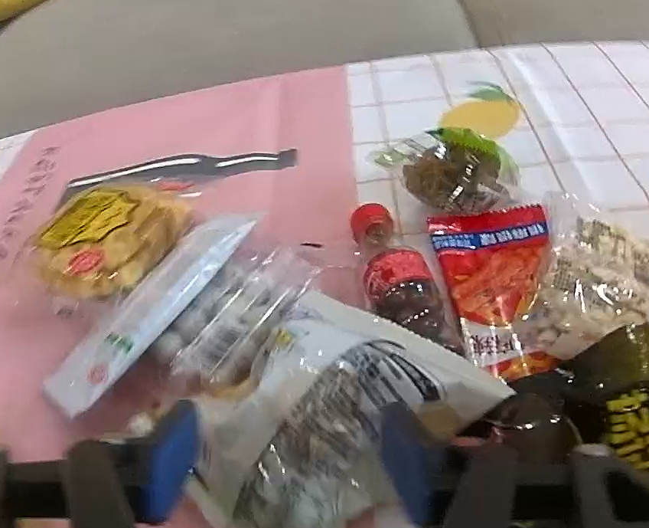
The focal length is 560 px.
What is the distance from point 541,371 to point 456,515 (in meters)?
0.151

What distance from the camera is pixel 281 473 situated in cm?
17.5

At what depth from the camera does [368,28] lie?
1.645 ft

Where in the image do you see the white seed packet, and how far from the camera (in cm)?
(345, 413), 18.3 cm

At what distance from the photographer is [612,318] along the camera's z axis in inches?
8.19

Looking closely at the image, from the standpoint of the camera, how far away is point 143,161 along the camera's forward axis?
0.397 metres

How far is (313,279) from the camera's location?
0.878ft

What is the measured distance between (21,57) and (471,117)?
569mm

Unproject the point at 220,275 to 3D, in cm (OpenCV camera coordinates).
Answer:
(-5.0, 0.5, 27.7)

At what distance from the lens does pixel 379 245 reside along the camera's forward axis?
279mm

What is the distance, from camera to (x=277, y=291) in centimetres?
26.7

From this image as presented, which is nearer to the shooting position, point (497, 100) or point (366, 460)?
point (366, 460)

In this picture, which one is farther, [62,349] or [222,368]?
[62,349]

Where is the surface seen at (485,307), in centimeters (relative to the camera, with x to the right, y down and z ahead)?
(7.2, 1.9, 24.8)

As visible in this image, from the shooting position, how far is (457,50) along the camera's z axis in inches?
18.51

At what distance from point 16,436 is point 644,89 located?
18.43 inches

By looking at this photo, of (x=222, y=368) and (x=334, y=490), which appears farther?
(x=222, y=368)

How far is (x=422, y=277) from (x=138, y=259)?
0.469 feet
